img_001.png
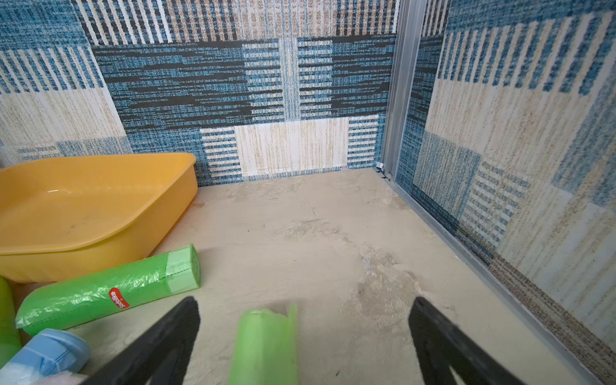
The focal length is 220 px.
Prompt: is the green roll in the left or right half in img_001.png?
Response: Left

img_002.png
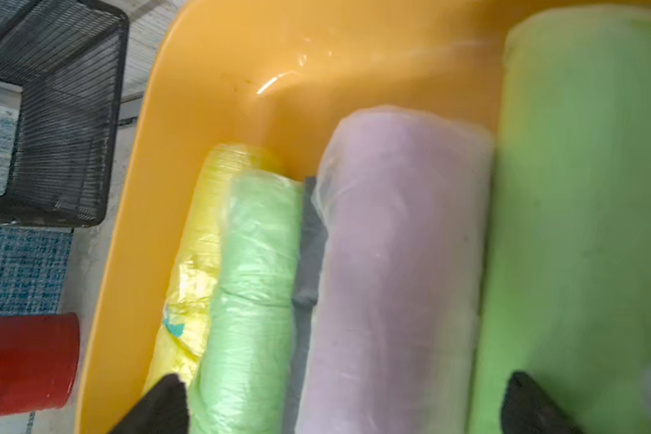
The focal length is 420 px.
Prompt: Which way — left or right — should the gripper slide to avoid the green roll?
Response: Left

